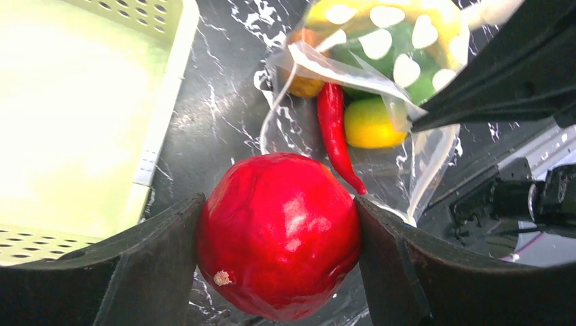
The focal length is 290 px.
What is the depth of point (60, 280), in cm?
5.1
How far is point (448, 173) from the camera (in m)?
0.434
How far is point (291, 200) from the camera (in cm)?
10.5
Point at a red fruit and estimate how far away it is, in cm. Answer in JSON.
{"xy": [278, 223], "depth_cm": 10.1}
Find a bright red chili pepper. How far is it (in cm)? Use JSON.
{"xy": [331, 96], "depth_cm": 32.5}
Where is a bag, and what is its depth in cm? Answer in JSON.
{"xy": [382, 47], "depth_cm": 23.9}
